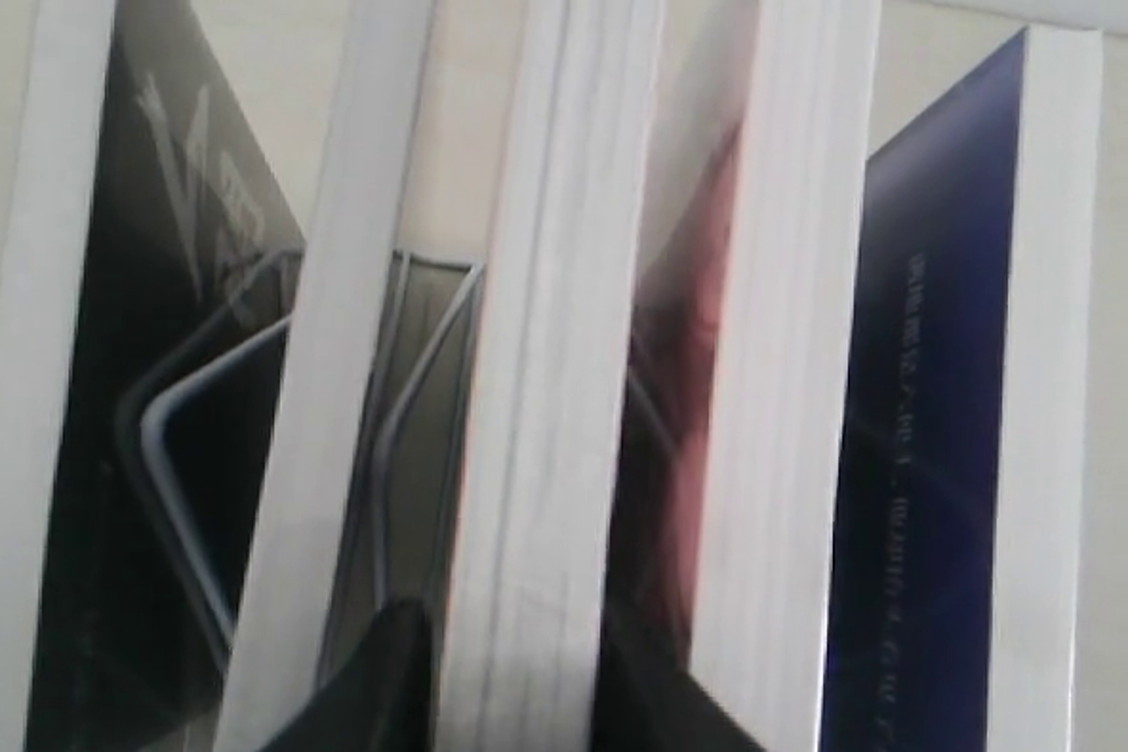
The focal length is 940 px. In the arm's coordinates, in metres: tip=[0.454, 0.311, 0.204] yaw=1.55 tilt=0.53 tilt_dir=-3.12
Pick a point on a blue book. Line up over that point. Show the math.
Blue book: pixel (906, 680)
Going straight down, the gripper lands at: (510, 665)
Gap right in the picture ≈ 0.058 m
Gap up in the picture ≈ -0.003 m
Picture right, in the arm's axes = (cos(yaw), sin(yaw)) = (cos(1.55), sin(1.55)) = (0.021, 1.000)
Picture up, in the arm's axes = (-sin(yaw), cos(yaw)) = (-1.000, 0.021)
Move = gap right * picture right + gap up * picture up = 0.058 * (0.021, 1.000) + (-0.003) * (-1.000, 0.021) = (0.004, 0.058) m
New position = tip + move = (0.454, 0.311) + (0.004, 0.058) = (0.458, 0.369) m
Distance to move = sqrt(0.004^2 + 0.058^2) = 0.058 m
Lined up to begin with (within 0.02 m)? 0.058 >= 0.02, so no
